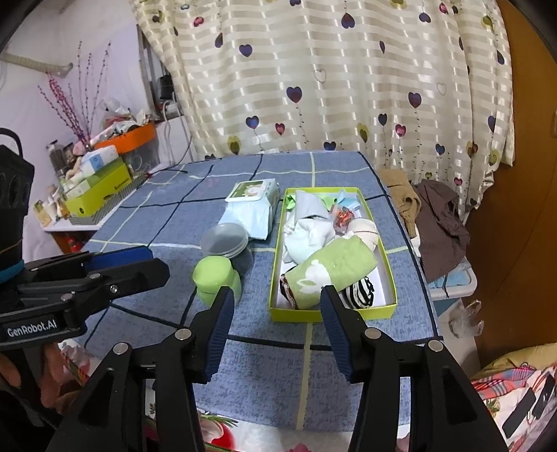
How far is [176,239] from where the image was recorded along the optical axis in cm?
40.9

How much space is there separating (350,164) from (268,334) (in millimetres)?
528

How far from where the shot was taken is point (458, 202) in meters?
0.735

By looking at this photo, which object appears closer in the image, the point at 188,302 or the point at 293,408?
the point at 293,408

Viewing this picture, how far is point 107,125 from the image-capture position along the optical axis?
2.192ft

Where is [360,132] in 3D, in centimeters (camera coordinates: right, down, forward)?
(30.4, -34.9, 72.9)

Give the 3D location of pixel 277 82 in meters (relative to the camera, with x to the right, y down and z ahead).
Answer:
(-0.001, -0.509, 0.660)

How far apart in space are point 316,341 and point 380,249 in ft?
0.521

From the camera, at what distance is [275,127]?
0.743 m

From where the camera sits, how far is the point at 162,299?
292 mm

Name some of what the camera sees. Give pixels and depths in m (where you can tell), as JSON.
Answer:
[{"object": "worktop", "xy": [162, 224], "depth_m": 0.462}, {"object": "green jar", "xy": [216, 274], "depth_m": 0.251}, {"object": "clear lidded tub", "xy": [225, 240]}, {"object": "wet-wipe pack", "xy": [253, 206], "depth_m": 0.353}]

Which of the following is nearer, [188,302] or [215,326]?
[215,326]

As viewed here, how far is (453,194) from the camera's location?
2.395 ft

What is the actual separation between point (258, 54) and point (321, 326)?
794mm

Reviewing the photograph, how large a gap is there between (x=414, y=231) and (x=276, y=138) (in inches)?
22.13

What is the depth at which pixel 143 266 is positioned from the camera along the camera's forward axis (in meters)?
0.113

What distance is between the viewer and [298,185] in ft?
1.718

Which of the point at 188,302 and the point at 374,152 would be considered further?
the point at 374,152
